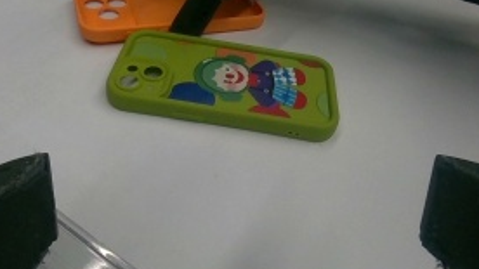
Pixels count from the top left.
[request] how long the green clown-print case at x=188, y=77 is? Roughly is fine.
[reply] Roughly 15 cm.
